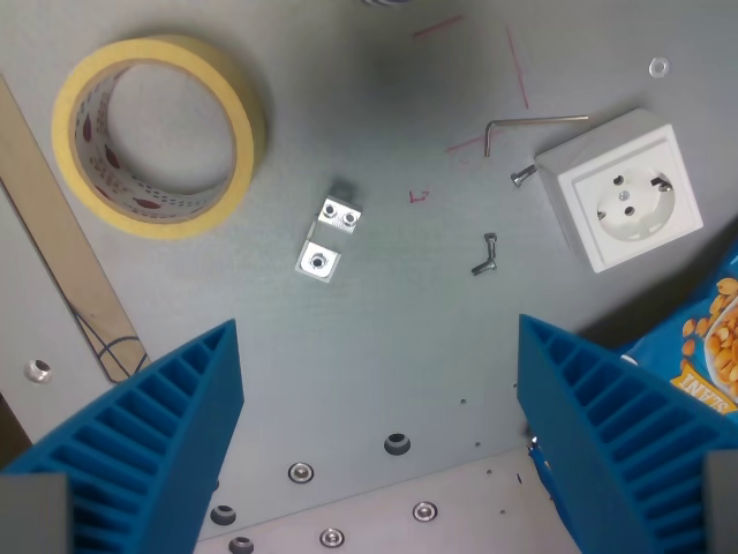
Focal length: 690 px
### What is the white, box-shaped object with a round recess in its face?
An electrical socket

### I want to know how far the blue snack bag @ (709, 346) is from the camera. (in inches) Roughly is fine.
16 inches

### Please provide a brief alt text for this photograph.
Gripper above assorted workshop items

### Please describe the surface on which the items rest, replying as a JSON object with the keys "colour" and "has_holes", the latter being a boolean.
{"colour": "grey", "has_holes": true}

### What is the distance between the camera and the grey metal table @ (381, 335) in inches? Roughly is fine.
17 inches

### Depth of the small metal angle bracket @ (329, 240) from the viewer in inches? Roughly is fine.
15 inches

